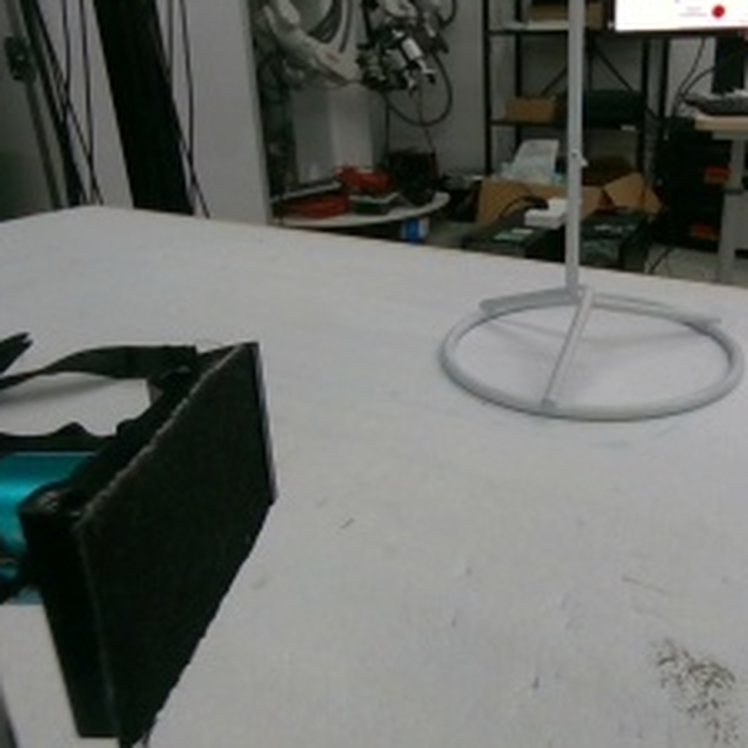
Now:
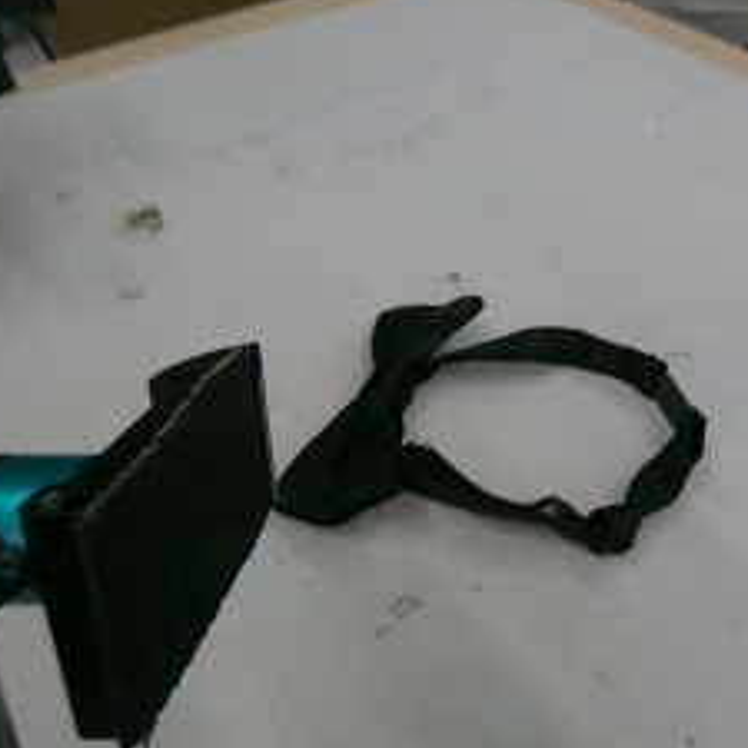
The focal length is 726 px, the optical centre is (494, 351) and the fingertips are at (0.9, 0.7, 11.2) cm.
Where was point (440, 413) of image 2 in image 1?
out of view
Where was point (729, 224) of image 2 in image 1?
[276, 295]
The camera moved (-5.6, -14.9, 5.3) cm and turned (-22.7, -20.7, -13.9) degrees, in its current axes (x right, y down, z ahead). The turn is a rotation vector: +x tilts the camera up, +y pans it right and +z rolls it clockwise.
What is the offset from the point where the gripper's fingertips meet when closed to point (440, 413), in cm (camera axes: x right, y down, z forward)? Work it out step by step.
Match in image 1: out of view, so can't triangulate
Depth ≈ 25.9 cm
Right of the camera = (x − centre x) × depth / focal length = (440 − 494) × 25.9 / 726 = -1.9 cm
Down from the camera = (y − centre y) × depth / focal length = (413 − 351) × 25.9 / 726 = 2.2 cm
Offset = (right, down, depth) − fingertips = (-1.9, 2.2, 25.9) − (0.9, 0.7, 11.2) = (-2.8, 1.5, 14.7) cm
Between the fingers? no
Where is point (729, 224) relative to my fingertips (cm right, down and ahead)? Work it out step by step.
Match in image 1: (276, 295)
Lens distortion: small
Corrected for the turn = (276, 295) rotated by (22.7, 20.7, 13.9) degrees = (595, -37)
Disparity in y = -37 − 224 = -261 px
Pixels from centre = -37 − 351 = -388 px
Depth = (focal length × move down − pixels from centre × move ahead) / disparity = (726 × (-14.9) − (-388) × 5.3) / (-261) = (-10817.4 − (-2056.4)) / (-261) = -8761 / (-261) = 33.6 cm
Right of the camera = (x − centre x) × depth / focal length = (729 − 494) × 33.6 / 726 = 10.9 cm
Down from the camera = (y − centre y) × depth / focal length = (224 − 351) × 33.6 / 726 = -5.9 cm
Offset = (right, down, depth) − fingertips = (10.9, -5.9, 33.6) − (0.9, 0.7, 11.2) = (10.0, -6.6, 22.4) cm
Between the fingers? no
